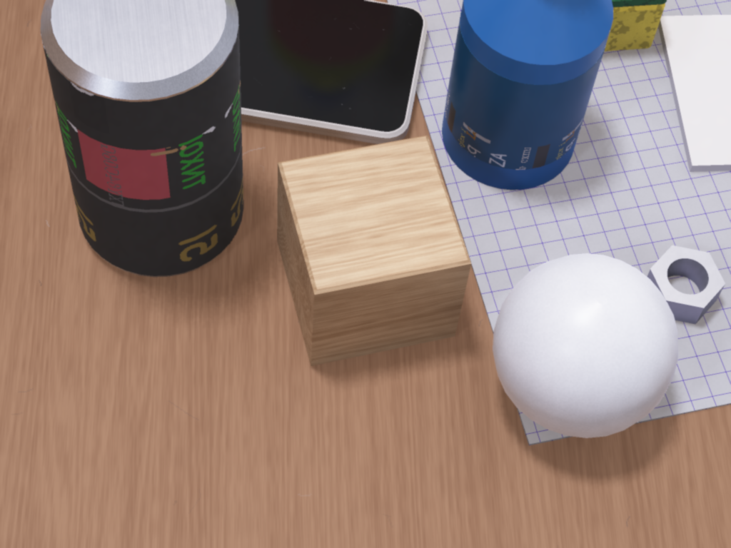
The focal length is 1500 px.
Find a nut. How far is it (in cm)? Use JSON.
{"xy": [695, 272], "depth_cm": 59.4}
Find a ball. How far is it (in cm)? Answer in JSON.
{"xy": [585, 345], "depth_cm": 51.1}
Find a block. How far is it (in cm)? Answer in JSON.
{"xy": [370, 249], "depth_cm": 53.3}
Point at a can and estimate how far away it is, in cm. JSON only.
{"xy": [150, 126], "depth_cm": 49.9}
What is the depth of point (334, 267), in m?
0.528
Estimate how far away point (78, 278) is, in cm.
58.6
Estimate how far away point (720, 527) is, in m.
0.548
